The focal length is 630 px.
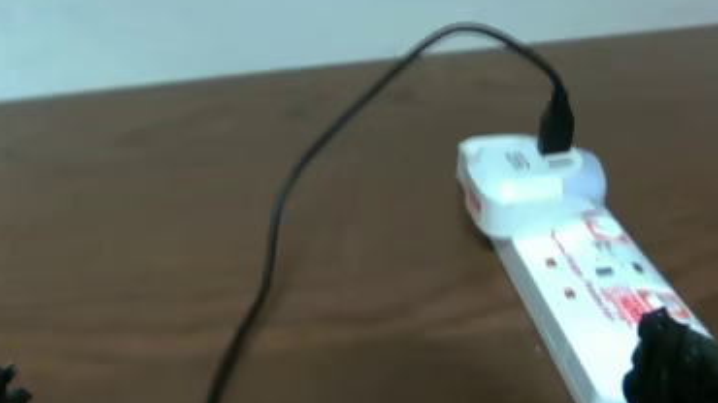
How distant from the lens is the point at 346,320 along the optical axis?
332 millimetres

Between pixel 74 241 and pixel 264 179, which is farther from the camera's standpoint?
pixel 264 179

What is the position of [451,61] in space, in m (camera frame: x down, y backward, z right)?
(-0.132, -0.595, 0.085)

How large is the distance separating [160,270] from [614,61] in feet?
1.42

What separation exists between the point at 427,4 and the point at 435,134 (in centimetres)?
17.7

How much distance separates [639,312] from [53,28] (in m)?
0.52

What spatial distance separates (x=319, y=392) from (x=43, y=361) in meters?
0.14

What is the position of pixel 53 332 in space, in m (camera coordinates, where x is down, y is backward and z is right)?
(0.071, -0.329, -0.166)

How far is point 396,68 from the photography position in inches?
22.91

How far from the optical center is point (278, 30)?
58.8 cm

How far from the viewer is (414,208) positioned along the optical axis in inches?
16.10

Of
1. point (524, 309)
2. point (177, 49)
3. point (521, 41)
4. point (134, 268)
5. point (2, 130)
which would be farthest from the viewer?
point (521, 41)

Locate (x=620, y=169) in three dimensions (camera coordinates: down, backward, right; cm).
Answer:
(-2.2, -43.5, 17.1)

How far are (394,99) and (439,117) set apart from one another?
46 millimetres

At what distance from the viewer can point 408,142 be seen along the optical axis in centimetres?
47.5

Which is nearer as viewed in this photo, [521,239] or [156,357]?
[156,357]

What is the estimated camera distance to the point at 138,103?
21.85 inches

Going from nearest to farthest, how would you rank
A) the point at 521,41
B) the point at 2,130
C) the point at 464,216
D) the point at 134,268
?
the point at 134,268 < the point at 464,216 < the point at 2,130 < the point at 521,41

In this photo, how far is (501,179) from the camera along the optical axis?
0.34 metres

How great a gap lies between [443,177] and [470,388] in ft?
0.57

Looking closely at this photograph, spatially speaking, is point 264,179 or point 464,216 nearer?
point 464,216

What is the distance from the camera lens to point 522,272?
1.082ft

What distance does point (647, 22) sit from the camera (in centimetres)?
63.8
